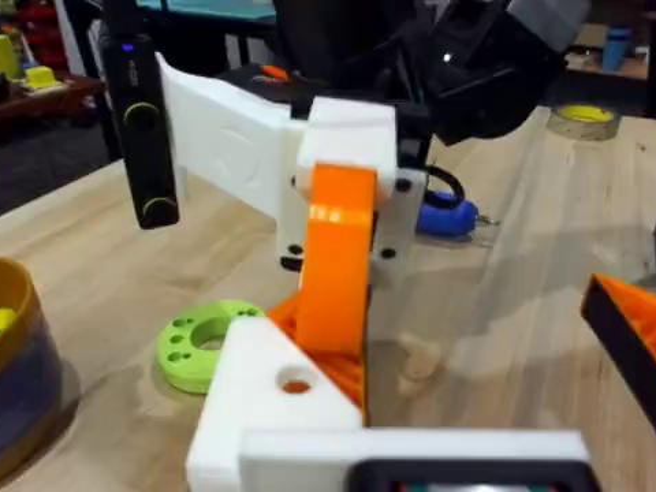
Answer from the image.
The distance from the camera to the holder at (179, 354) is 0.37 m.
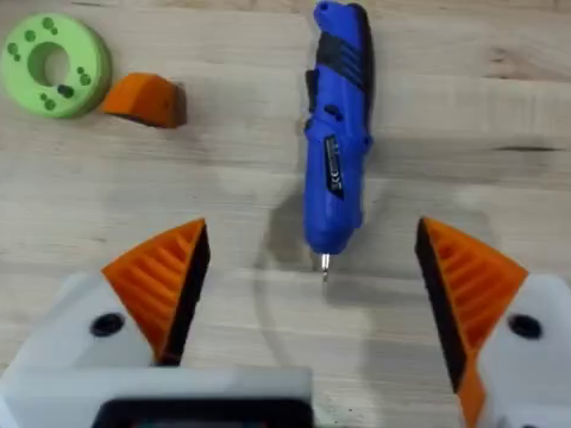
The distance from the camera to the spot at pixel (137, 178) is 0.40 m.
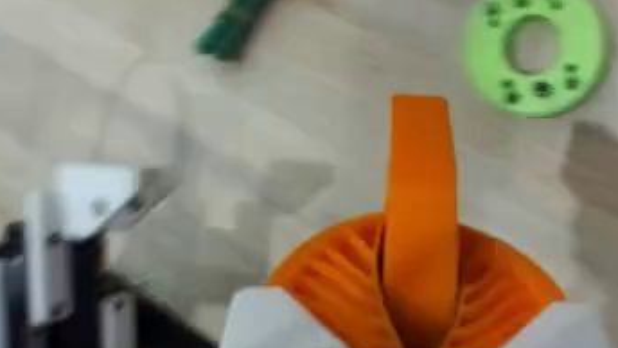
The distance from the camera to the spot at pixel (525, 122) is 0.42 m.
